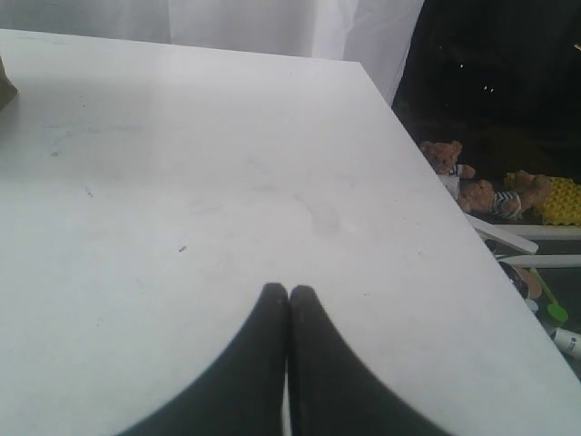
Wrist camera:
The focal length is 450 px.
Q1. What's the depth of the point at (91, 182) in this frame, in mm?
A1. 392mm

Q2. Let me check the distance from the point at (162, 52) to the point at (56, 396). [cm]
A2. 51.8cm

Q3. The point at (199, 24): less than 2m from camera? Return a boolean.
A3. true

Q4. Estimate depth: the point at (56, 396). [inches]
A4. 9.6in

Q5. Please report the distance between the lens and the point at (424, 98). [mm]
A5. 2315mm

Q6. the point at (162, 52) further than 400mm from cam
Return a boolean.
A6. true

